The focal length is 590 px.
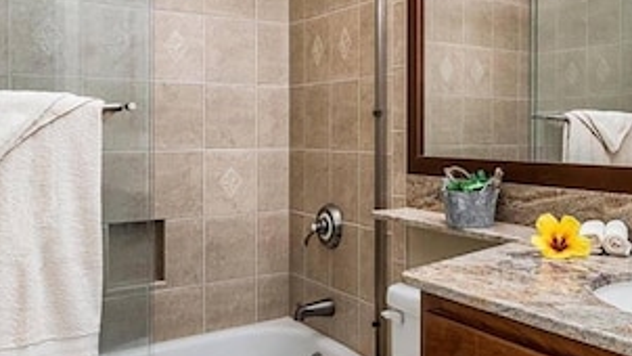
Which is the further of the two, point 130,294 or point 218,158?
point 218,158

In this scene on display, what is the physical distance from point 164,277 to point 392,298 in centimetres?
96

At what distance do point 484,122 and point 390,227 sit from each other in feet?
1.71

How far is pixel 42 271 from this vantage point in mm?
1403

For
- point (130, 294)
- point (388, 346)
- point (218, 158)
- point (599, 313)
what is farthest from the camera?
point (218, 158)

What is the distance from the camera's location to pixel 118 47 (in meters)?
1.58

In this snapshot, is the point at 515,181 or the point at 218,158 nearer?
the point at 515,181

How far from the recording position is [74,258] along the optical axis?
1.43 meters

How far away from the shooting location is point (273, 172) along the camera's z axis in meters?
2.38

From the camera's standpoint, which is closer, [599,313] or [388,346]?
[599,313]

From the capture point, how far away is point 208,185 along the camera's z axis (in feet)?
7.45

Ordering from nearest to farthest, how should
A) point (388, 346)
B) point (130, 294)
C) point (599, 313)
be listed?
point (599, 313)
point (130, 294)
point (388, 346)

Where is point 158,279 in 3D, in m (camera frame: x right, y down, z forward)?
(-0.49, 0.33, 2.16)

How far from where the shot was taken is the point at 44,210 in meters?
1.40

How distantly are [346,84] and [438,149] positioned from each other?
19.0 inches

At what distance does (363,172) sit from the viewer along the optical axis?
6.43 ft

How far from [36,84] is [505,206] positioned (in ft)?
3.76

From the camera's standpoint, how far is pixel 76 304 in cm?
144

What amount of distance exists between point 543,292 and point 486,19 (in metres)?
0.93

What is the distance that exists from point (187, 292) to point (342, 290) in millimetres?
548

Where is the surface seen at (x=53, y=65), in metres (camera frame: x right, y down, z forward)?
(-0.60, -0.27, 1.56)

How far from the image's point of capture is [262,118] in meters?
2.34

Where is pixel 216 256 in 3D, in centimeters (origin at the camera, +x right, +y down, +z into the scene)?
(-33, 28, 230)
